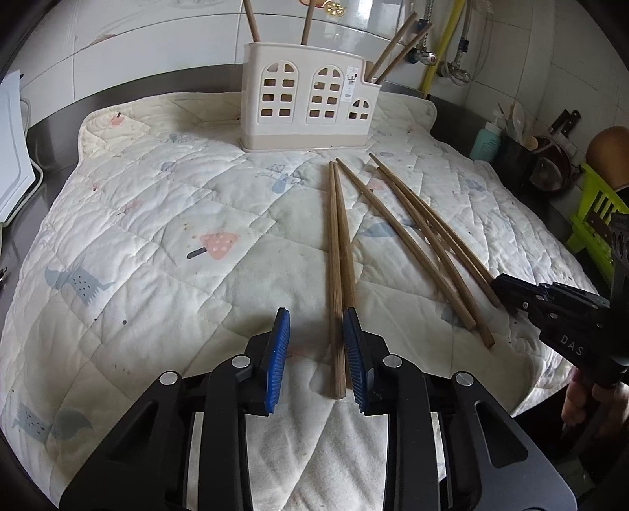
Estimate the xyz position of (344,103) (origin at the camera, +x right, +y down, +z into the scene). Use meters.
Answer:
(0.038, -0.202, 0.281)

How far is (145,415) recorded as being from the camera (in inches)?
1.82

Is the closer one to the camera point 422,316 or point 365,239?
point 422,316

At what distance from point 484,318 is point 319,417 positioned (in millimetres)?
138

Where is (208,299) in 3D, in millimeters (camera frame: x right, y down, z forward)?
(-63, 27, 130)

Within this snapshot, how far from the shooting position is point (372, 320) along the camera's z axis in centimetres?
13.8

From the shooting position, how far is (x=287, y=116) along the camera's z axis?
0.871 ft

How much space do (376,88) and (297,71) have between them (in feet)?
0.418

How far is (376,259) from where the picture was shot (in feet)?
0.574

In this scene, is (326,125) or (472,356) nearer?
(472,356)

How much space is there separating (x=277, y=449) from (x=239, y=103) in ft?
1.461

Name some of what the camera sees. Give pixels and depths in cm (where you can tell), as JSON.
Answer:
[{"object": "green rack", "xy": [598, 212]}, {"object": "cream utensil holder", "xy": [307, 98], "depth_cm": 25.6}, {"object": "quilted mat", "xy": [157, 244], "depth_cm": 15.1}, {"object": "teal bottle", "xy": [488, 142], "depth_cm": 44.9}]

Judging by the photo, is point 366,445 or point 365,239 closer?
point 366,445

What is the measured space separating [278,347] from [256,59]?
0.921 feet

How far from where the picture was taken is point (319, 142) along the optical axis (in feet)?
1.013

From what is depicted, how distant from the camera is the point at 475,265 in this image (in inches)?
7.23

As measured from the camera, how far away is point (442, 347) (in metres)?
0.128

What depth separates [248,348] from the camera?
0.088 meters
